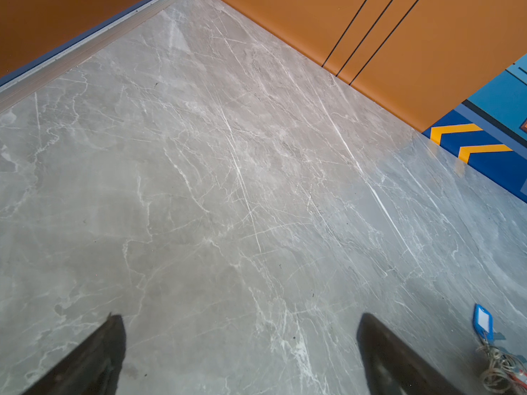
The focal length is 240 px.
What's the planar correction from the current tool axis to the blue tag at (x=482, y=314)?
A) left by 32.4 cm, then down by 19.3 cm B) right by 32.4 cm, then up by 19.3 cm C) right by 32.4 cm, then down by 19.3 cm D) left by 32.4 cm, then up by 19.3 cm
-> C
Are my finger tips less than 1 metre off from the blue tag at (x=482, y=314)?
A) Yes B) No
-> A
